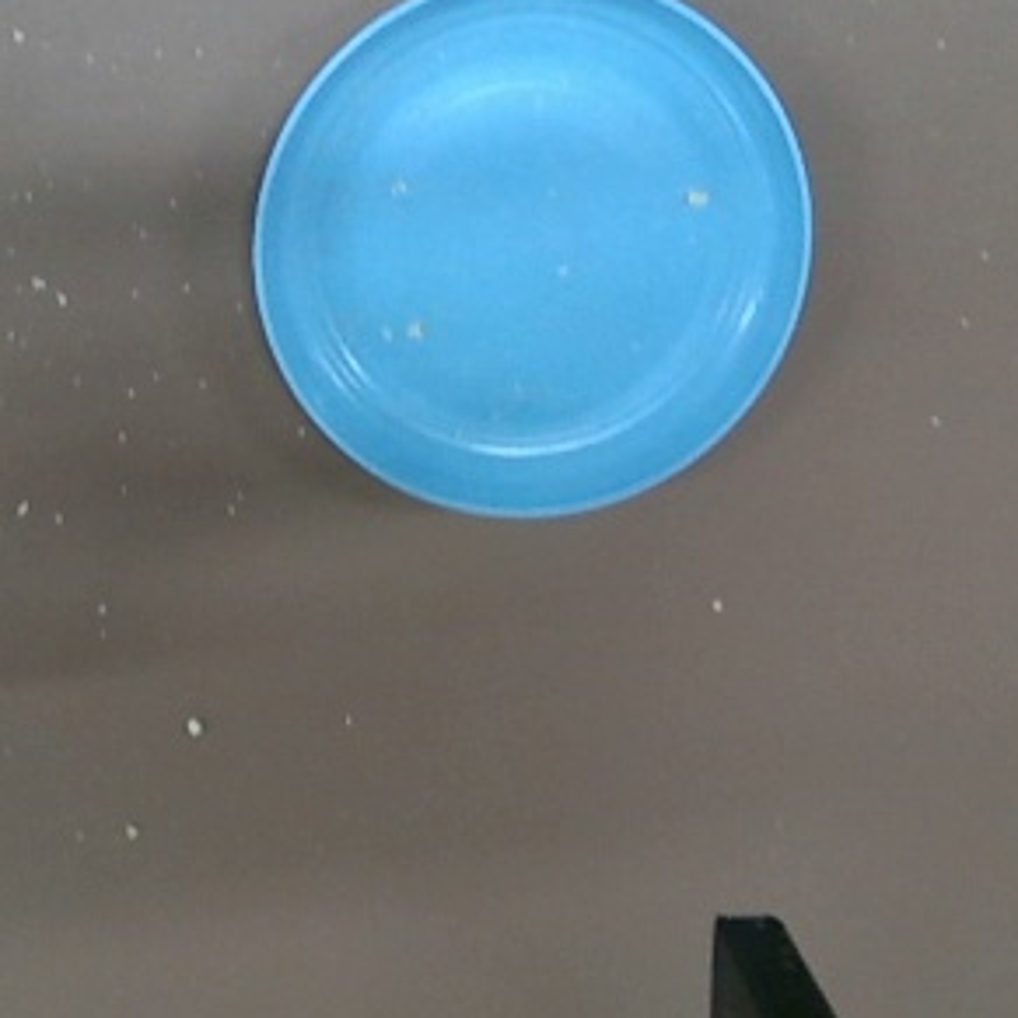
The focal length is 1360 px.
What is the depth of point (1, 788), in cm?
56.7
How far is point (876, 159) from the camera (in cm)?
50.3
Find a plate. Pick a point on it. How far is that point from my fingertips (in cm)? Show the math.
Where the fingertips would meet: pixel (318, 943), depth ≈ 16.4 cm
Plate: pixel (536, 232), depth ≈ 49.7 cm
Forward = object depth − fingertip depth = 49.7 − 16.4 = 33.3 cm
Right of the fingertips ≈ 5.9 cm
Down from the fingertips ≈ -13.5 cm
Distance = √(forward² + right² + down²) = √(33.3² + 5.9² + (-13.5)²) = 36.4 cm
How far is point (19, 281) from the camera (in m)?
0.494
